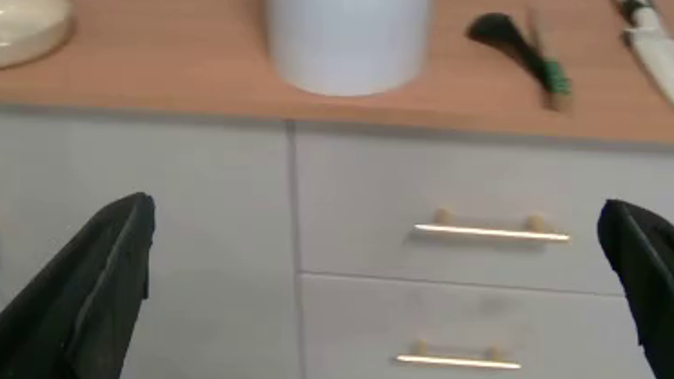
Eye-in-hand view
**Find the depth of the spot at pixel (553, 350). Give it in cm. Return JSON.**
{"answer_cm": 77.1}

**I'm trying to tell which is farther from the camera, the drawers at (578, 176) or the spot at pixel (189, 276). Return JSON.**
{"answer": "spot at pixel (189, 276)"}

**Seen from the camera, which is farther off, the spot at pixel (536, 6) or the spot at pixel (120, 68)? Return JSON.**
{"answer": "spot at pixel (536, 6)"}

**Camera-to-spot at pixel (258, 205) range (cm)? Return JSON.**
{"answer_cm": 63.4}

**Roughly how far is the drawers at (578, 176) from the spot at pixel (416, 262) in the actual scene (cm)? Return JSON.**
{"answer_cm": 19.9}

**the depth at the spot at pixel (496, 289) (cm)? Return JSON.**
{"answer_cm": 69.6}

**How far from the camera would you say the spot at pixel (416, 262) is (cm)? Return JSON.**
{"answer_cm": 67.5}

